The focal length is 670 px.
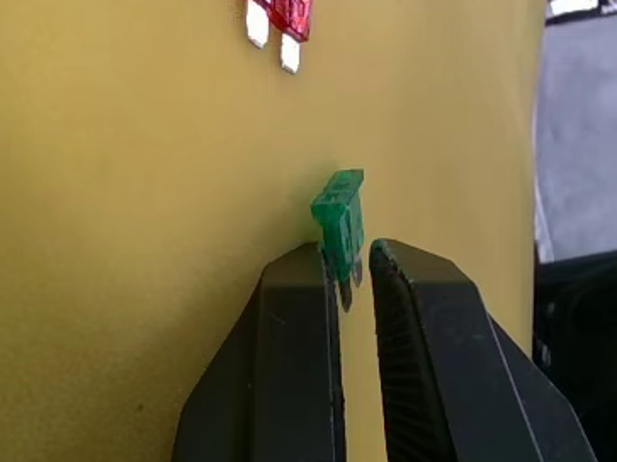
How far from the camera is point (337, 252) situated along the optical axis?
0.344 feet

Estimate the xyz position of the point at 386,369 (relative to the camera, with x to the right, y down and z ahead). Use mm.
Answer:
(10, 17, 86)

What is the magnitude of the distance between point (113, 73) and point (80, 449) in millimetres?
40

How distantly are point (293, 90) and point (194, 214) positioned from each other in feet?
0.124

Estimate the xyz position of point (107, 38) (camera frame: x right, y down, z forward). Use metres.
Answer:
(-0.023, -0.022, 0.074)

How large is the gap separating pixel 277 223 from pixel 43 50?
46mm

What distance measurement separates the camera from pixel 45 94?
0.065 meters

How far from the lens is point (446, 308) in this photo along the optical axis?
7.6cm

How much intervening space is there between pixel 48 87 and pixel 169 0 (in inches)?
1.04

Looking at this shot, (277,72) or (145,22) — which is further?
(277,72)

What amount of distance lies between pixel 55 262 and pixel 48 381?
1.1 centimetres

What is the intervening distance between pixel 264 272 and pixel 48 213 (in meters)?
0.034

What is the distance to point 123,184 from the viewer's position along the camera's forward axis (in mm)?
73

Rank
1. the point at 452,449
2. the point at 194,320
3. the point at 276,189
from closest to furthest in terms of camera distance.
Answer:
the point at 452,449 < the point at 194,320 < the point at 276,189

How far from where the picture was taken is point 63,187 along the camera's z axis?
66 mm

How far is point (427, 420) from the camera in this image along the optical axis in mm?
64

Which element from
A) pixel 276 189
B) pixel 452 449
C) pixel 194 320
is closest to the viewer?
pixel 452 449

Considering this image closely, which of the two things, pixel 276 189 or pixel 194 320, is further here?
pixel 276 189

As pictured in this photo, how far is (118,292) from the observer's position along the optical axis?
0.233 feet

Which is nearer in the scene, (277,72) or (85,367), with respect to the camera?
(85,367)

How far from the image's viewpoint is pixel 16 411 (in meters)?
0.060

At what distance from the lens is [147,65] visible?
0.261ft

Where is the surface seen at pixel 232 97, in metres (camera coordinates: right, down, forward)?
(-0.011, -0.019, 0.096)
